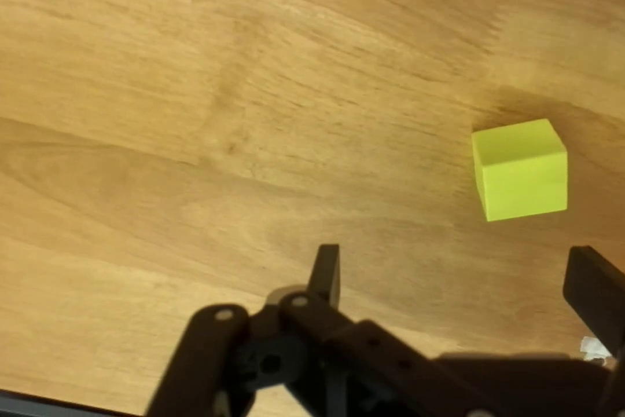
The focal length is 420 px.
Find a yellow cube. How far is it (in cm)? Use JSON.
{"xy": [521, 160], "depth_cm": 17.1}
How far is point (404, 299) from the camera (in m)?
0.247
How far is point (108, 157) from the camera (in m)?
0.208
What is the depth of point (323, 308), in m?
0.113
